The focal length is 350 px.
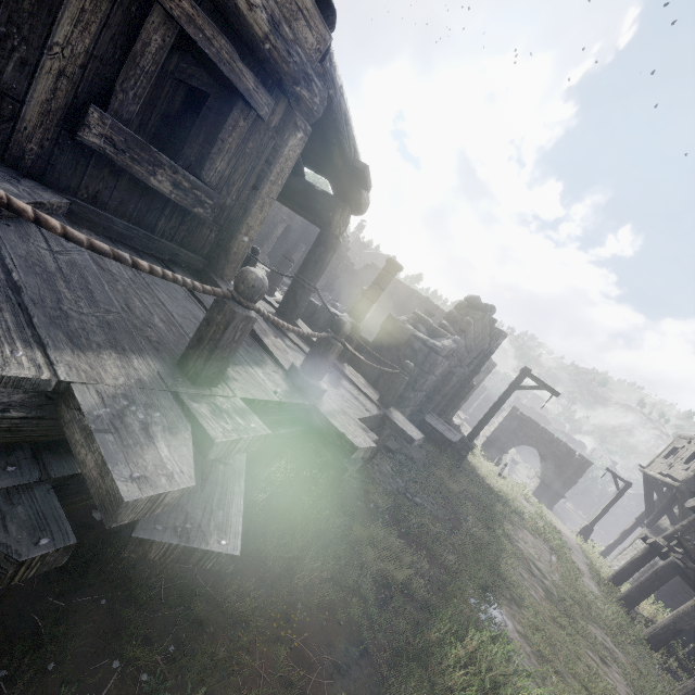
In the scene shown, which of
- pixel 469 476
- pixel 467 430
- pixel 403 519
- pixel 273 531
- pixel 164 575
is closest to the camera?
pixel 164 575

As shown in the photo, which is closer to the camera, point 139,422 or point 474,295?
point 139,422

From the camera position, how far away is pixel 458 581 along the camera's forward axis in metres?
6.08

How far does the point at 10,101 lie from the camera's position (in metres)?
2.41

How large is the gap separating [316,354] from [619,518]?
8051 centimetres

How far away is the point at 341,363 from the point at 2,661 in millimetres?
4635

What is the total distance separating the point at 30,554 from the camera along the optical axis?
3.99 feet

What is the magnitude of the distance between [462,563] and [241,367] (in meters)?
6.71

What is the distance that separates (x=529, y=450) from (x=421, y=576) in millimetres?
78882

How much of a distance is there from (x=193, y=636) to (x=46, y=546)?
2268mm

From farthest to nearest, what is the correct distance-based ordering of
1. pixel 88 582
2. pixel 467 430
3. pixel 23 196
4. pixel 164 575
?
pixel 467 430 > pixel 164 575 > pixel 88 582 > pixel 23 196

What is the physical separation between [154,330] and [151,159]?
73.8 inches

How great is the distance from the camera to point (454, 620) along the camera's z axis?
4957 mm

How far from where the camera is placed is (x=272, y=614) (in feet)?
10.9

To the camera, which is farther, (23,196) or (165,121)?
(165,121)

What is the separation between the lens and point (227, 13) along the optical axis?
3.04m

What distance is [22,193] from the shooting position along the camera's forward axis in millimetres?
2270

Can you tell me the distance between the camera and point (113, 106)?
9.09 ft

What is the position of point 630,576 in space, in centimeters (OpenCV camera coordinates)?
(1128, 911, 1385)

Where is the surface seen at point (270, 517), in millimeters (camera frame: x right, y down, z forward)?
(-997, 2212, 4523)

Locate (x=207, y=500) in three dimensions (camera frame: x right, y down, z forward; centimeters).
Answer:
(-74, 81, 185)

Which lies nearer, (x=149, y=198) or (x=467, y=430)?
(x=149, y=198)

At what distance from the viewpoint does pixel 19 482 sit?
1.39 m
